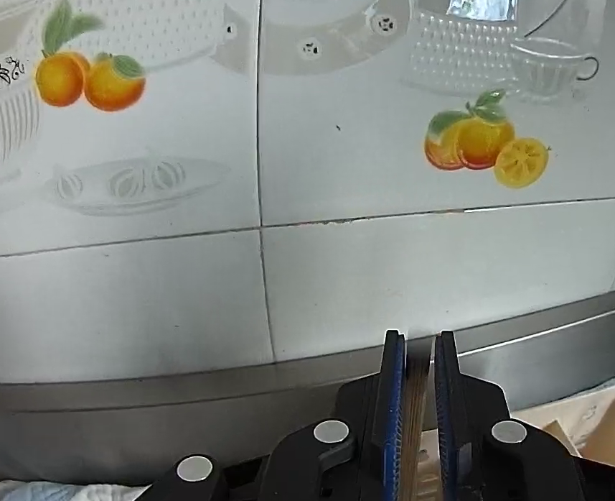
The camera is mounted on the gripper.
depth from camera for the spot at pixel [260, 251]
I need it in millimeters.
271 millimeters
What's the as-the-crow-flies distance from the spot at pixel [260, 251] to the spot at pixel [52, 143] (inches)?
6 inches
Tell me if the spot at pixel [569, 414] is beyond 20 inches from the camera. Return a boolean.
false
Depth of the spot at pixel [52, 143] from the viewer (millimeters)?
212 millimeters
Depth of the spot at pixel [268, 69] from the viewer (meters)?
0.22 meters
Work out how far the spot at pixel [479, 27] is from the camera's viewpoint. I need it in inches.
9 inches
